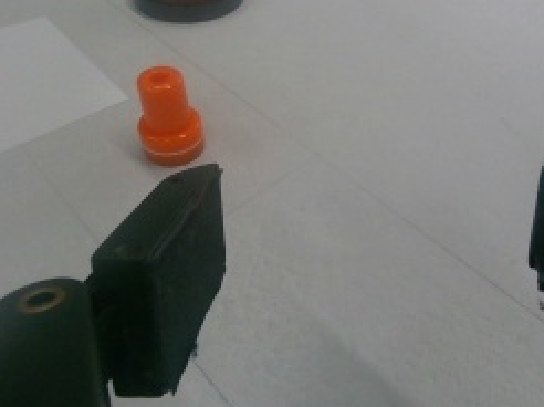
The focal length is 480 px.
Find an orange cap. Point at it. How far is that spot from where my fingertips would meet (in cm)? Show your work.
Where the fingertips would meet: at (373, 197), depth ≈ 11.2 cm
Orange cap: at (171, 122), depth ≈ 19.3 cm
Ahead = object depth - fingertip depth = 19.3 - 11.2 = 8.1 cm
Right of the fingertips ≈ -7.5 cm
Down from the fingertips ≈ -2.5 cm
Total distance = sqrt(ahead^2 + right^2 + down^2) = sqrt(8.1^2 + (-7.5)^2 + (-2.5)^2) = 11.3 cm
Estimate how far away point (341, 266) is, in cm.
17.6
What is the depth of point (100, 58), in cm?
25.7
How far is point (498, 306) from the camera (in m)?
0.170
